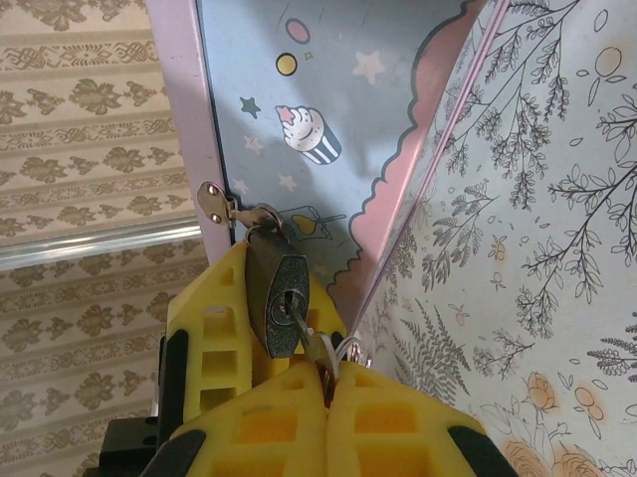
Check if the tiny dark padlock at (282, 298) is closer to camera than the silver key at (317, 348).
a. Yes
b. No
b. No
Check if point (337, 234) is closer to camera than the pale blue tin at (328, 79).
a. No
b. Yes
a. No
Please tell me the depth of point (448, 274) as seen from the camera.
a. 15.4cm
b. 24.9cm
b. 24.9cm
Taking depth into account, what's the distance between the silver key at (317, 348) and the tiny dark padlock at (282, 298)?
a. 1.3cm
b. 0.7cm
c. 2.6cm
c. 2.6cm
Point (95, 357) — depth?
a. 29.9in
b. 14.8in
a. 29.9in
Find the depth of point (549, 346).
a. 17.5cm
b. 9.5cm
a. 17.5cm
